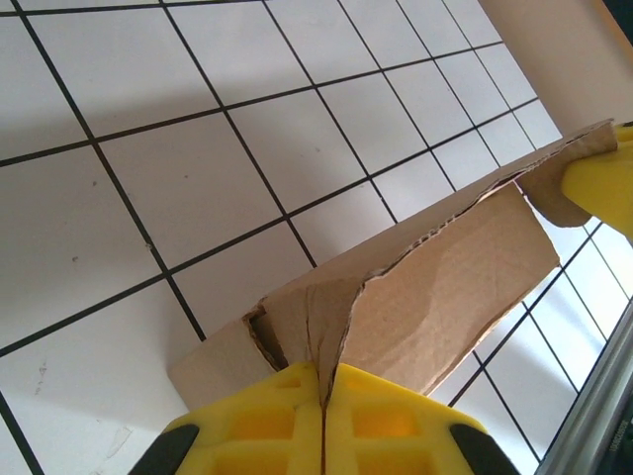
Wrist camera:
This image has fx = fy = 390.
<question>In the actual world, the paper box at <445, 287> is how far from the surface at <438, 303>, in inches? Digits only.</question>
<answer>0.3</answer>
<question>Is the paper box at <445, 287> less than 13 inches away from where the picture was taken?</question>
<answer>yep</answer>
<question>Compute the depth of the surface at <246, 421> in camera coordinates. (Unit: inches) Digits only.</question>
<answer>2.8</answer>
<question>Is the surface at <42, 207> further back in the scene than the surface at <169, 138>?</question>
<answer>nope</answer>
<question>Please tell me the depth of the surface at <366, 329> as seen from the camera. (Unit: inches) Digits only.</question>
<answer>4.9</answer>
<question>Give the depth of the surface at <604, 103> relative to the camera. (Unit: inches) Digits only.</question>
<answer>21.9</answer>
<question>What is the distance between the surface at <42, 207> and the surface at <110, 259>, measured point to point, in inches? Digits only.</question>
<answer>1.9</answer>
